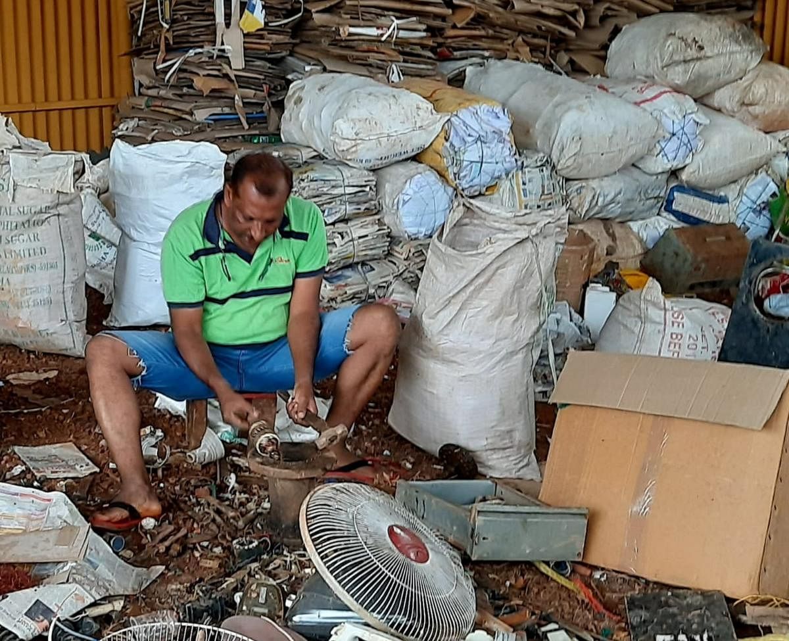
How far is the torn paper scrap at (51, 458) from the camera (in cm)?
337.5
